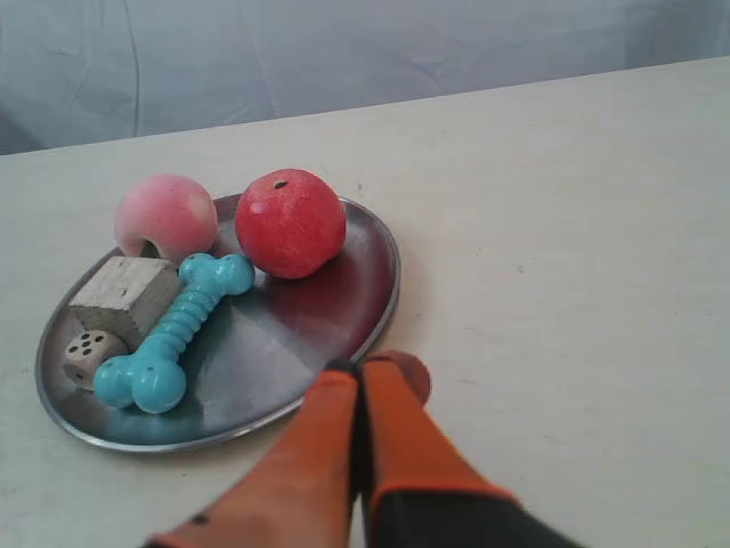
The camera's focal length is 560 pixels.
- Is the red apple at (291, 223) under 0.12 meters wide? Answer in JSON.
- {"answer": true}
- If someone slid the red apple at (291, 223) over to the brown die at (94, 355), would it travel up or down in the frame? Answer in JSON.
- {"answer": "down"}
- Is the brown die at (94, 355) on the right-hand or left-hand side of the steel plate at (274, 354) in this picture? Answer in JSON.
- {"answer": "left"}
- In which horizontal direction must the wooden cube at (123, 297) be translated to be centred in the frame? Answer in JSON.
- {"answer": "right"}
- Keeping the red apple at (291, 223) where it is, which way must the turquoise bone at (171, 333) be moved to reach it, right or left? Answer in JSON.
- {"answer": "right"}
